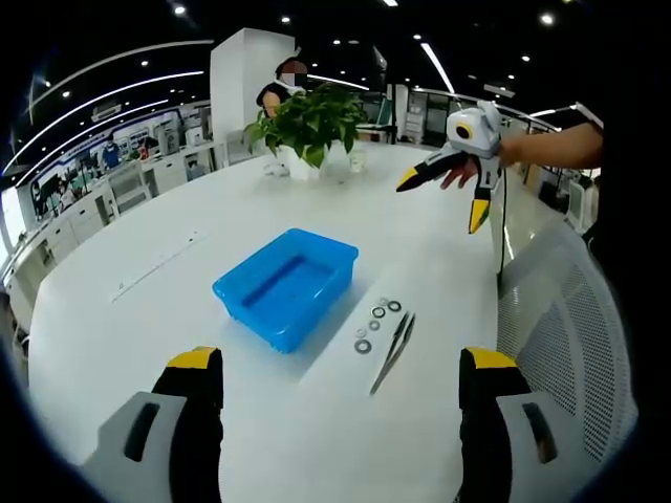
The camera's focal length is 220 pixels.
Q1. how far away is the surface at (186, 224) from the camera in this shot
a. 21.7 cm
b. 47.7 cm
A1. b

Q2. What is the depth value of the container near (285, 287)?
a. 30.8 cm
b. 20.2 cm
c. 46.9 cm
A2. a

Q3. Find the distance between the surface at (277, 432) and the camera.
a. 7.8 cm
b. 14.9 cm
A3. b

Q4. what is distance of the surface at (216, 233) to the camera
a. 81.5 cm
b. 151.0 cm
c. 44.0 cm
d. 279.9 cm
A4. c

